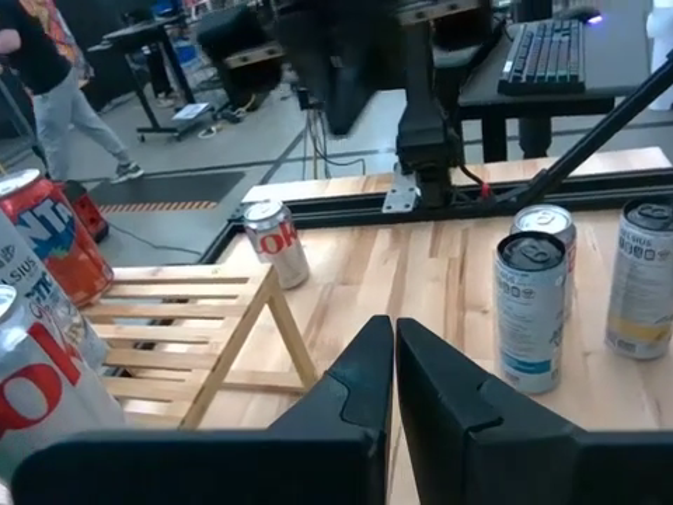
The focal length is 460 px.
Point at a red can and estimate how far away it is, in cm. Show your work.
Pixel: (31, 201)
Endpoints: (11, 174), (103, 293)
Apparent span = sqrt((103 - 11)**2 + (293 - 174)**2) = 150 px
True span ~ 12.8 cm
Distance = focal length * true span / apparent span = 460 * 12.8 / 150 = 39.3 cm
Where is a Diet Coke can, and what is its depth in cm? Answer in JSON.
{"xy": [0, 383], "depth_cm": 21.1}
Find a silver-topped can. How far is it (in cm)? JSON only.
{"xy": [539, 218], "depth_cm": 45.8}
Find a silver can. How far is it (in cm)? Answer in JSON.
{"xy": [658, 230], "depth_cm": 36.4}
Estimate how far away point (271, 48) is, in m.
0.29
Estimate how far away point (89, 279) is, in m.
0.42
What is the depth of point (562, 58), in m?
0.95
